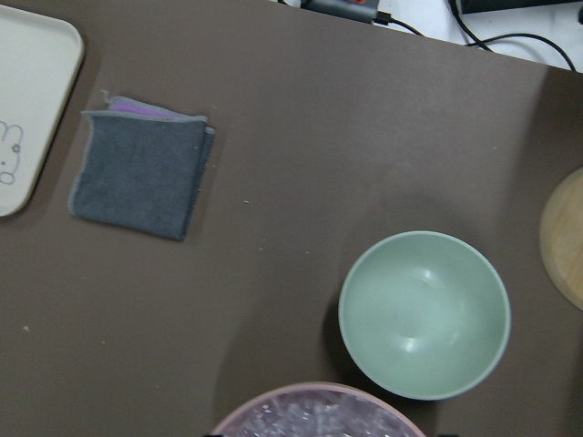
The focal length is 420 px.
Query: Distance of the spot at x=2, y=417 from the lens?
Result: 41.7 cm
Query: Distance of the spot at x=248, y=28 from the lens?
Result: 44.5 cm
Query: Distance of the spot at x=336, y=366 from the lens?
Result: 39.4 cm
